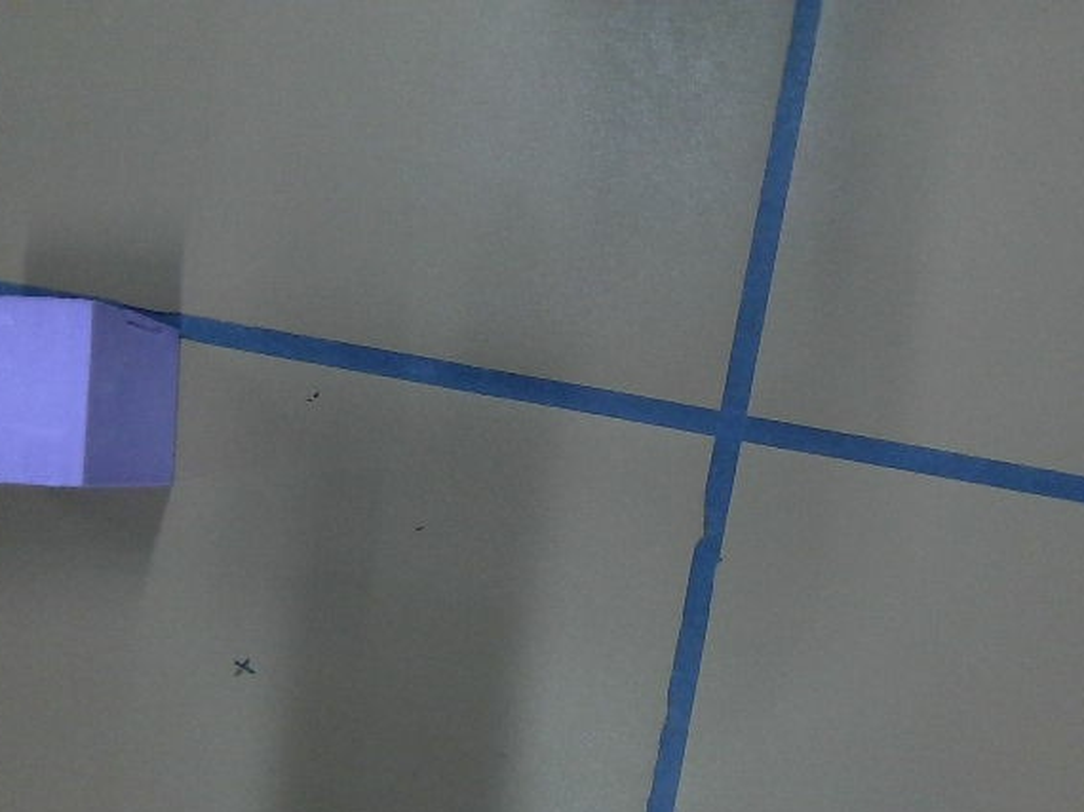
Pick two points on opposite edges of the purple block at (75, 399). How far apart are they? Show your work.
Physical size ≈ 5.9 cm
Opposite edges: (75, 299), (75, 485)
Size in pixels = 485 − 299 = 186 px
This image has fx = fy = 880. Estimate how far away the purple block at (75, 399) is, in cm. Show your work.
Depth = focal length × physical size / size in pixels = 880 × 5.9 / 186 = 27.9 cm
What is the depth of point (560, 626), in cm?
33.4
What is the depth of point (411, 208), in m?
0.337
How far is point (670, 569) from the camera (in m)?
0.334
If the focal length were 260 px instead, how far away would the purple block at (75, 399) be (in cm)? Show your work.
Depth = focal length × physical size / size in pixels = 260 × 5.9 / 186 = 8.2 cm
